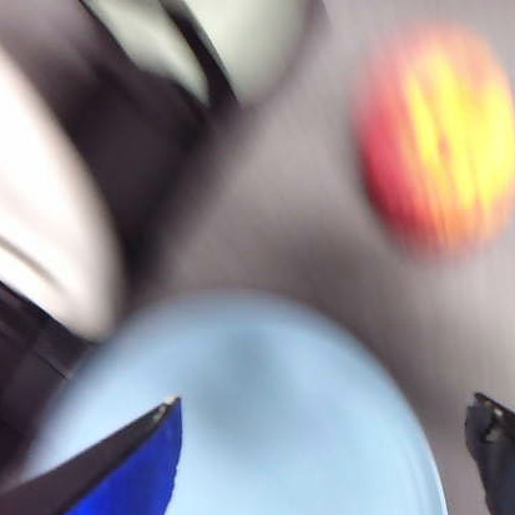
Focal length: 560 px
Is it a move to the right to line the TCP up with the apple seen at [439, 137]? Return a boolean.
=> true
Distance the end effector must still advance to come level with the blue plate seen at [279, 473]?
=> 10.7 cm
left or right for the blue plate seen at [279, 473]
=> left
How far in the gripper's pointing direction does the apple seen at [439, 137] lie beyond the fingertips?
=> 12.6 cm
